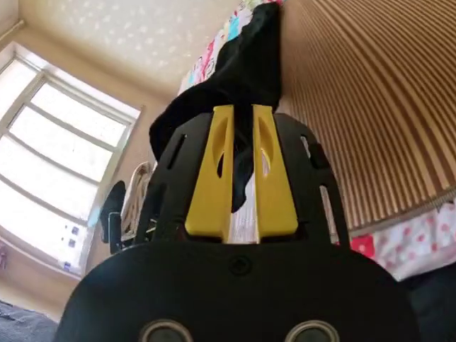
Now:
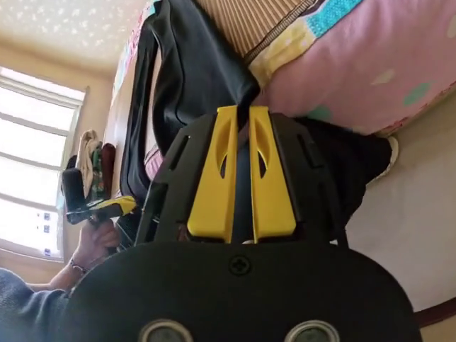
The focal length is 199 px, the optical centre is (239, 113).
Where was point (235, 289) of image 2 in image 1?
on the gripper
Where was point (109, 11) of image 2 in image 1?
[178, 33]
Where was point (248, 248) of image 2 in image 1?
on the gripper
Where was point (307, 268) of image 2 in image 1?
on the gripper
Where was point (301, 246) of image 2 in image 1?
on the gripper
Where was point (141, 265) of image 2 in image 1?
on the gripper
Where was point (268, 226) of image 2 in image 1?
on the gripper
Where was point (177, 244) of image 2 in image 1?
on the gripper
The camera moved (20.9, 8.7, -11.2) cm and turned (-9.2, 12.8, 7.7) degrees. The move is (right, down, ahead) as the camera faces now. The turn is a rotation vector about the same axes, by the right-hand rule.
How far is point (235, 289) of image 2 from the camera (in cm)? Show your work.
In image 1: it moves with the camera, so can't triangulate
Depth by eye ≈ 3.9 cm
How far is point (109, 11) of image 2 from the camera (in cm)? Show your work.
In image 1: (178, 33)
Lens distortion: too large to triangulate
Depth by eye ≈ 146.0 cm
